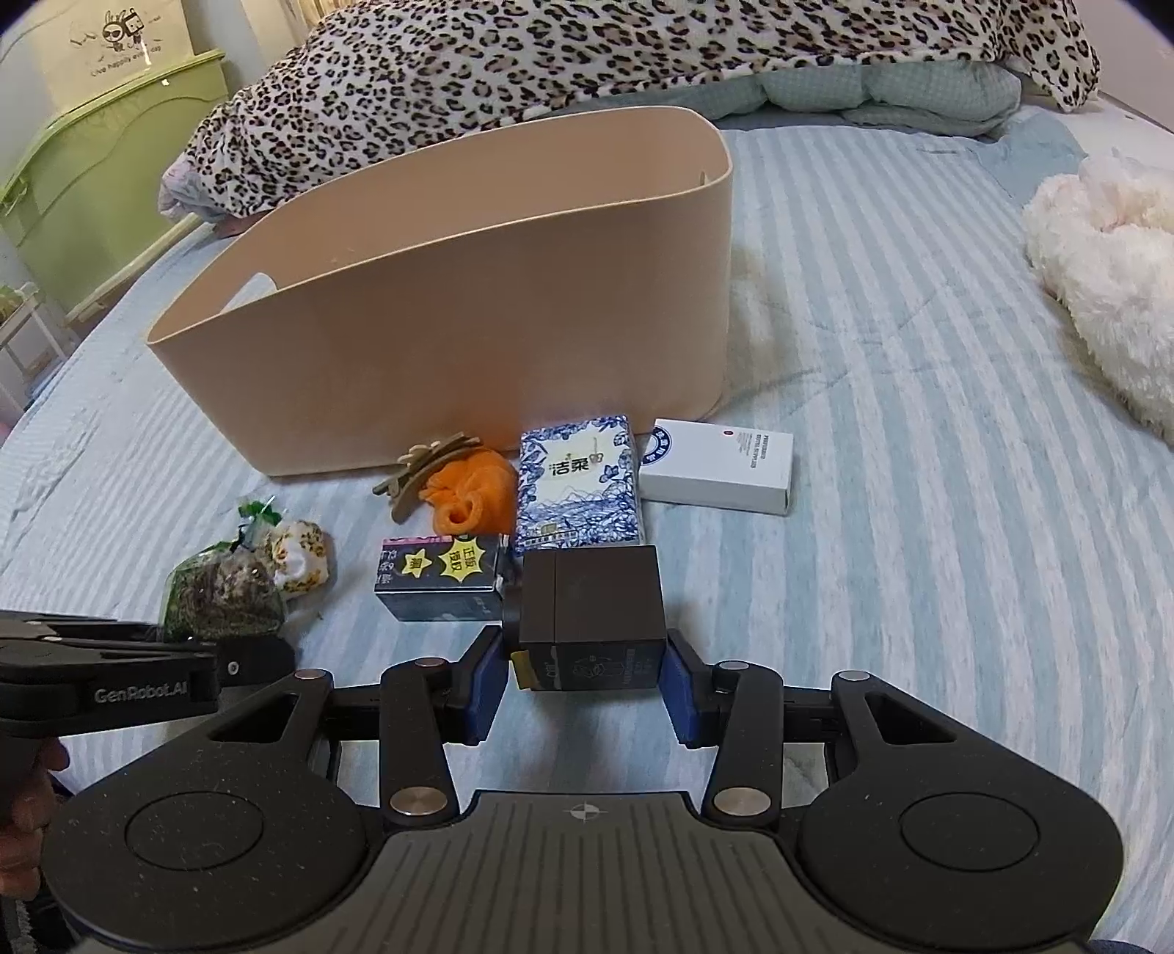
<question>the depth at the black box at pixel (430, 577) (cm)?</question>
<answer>I'd say 19.2 centimetres.</answer>
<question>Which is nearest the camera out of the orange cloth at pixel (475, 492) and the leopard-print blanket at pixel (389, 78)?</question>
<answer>The orange cloth, by the look of it.</answer>
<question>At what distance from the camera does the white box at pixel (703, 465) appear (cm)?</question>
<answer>Around 20.7 centimetres.</answer>
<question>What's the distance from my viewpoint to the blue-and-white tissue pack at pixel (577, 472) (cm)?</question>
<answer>Approximately 21.2 centimetres.</answer>
